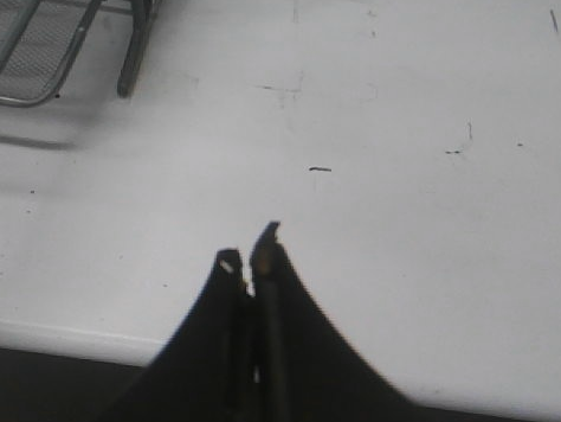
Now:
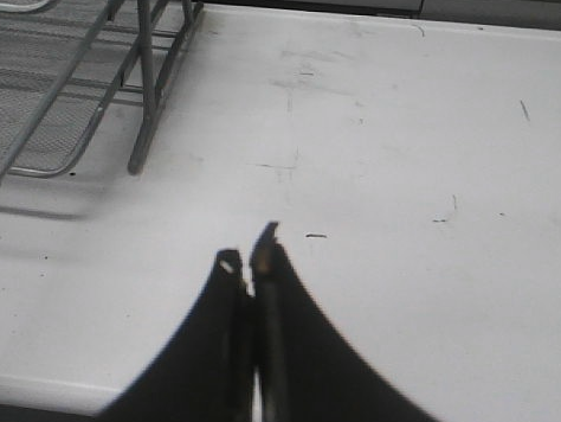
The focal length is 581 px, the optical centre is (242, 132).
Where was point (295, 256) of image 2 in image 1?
[296, 192]
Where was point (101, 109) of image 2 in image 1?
[82, 29]
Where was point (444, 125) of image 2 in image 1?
[465, 38]
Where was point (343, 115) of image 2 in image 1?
[354, 27]
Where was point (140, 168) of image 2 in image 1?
[130, 90]
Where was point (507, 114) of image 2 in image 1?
[535, 26]
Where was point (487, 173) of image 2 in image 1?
[507, 97]
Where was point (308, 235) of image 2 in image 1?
[311, 168]
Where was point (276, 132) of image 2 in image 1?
[279, 46]
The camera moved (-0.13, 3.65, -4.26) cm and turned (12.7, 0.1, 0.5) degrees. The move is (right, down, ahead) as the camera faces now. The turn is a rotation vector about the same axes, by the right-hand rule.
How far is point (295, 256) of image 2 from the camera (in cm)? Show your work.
Same point in image 1: (296, 192)
Lens distortion: small
Corrected for the turn = (296, 192) rotated by (-12.7, -0.1, -0.5) degrees = (299, 327)
Parallax in y = 327 - 256 = 71 px
Pixels from centre = 327 - 132 = 195 px
Depth = (focal length * move down - pixels from centre * move ahead) / parallax = (581 * 3.65 - 195 * (-4.26)) / 71 = (2120.65 - (-830.7)) / 71 = 2951.35 / 71 = 41.6 cm
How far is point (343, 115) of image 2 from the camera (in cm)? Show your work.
Same point in image 1: (354, 27)
Lens distortion: small
Corrected for the turn = (354, 27) rotated by (-12.7, -0.1, -0.5) degrees = (351, 156)
Parallax in y = 156 - 115 = 41 px
Pixels from centre = 156 - 132 = 24 px
Depth = (focal length * move down - pixels from centre * move ahead) / parallax = (581 * 3.65 - 24 * (-4.26)) / 41 = (2120.65 - (-102.24)) / 41 = 2222.89 / 41 = 54.2 cm
